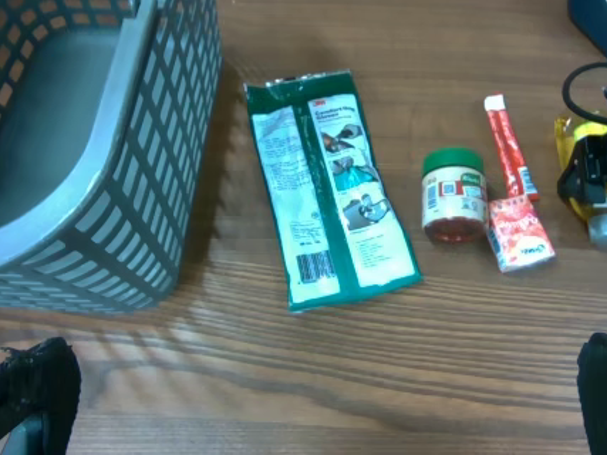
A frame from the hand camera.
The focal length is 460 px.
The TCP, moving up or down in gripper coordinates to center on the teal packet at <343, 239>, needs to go 18 centimetres down.
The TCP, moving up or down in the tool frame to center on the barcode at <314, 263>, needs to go 20 centimetres down.
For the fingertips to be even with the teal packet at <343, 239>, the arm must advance 35 centimetres.
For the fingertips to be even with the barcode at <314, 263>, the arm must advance 33 centimetres.
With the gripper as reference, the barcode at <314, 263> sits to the left.
